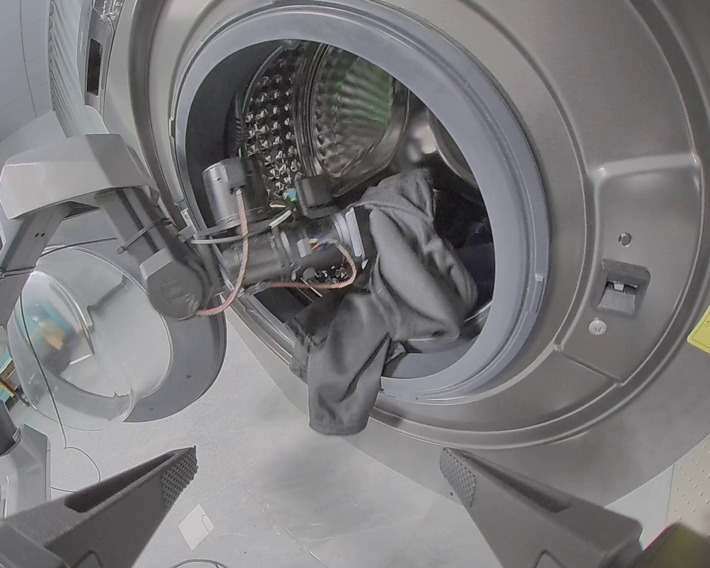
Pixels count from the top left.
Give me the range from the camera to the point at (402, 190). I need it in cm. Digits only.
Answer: 23.1
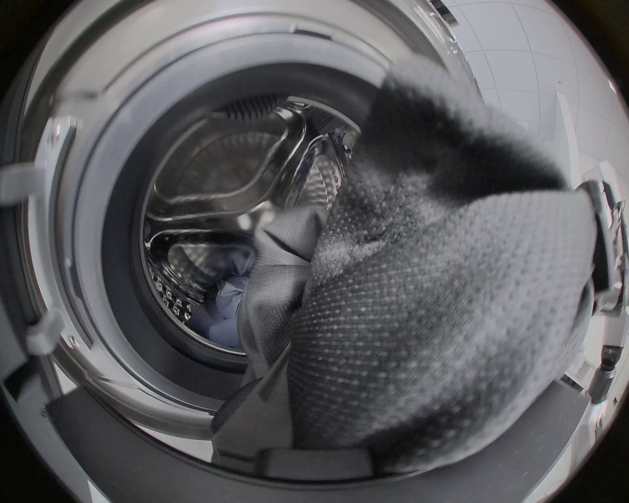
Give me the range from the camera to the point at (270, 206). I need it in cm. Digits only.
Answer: 33.8
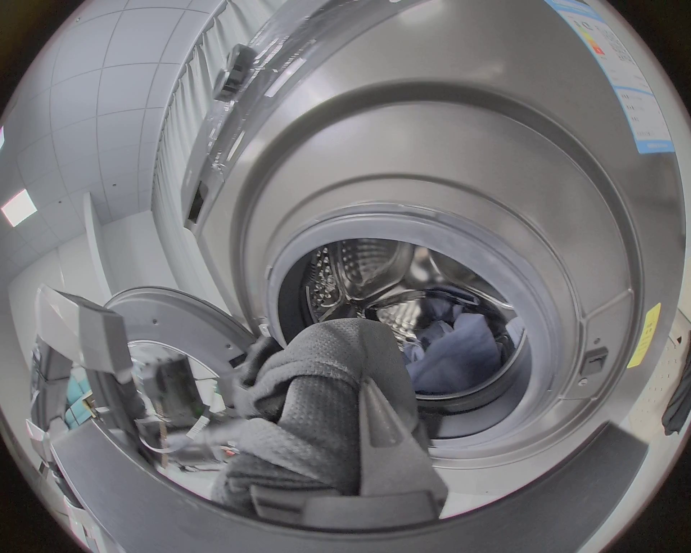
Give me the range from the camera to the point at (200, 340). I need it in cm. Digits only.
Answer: 22.8
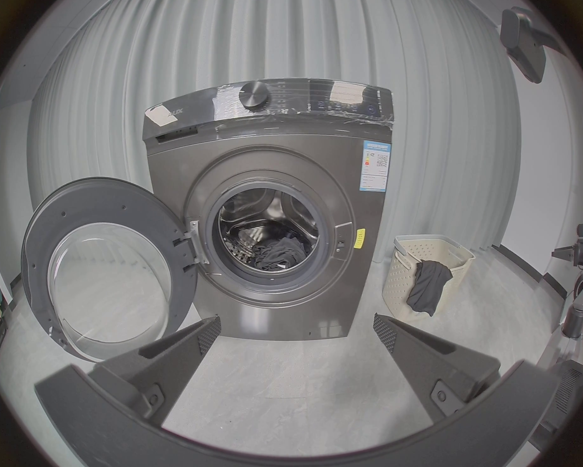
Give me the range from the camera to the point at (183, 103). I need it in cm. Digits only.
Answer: 26.1
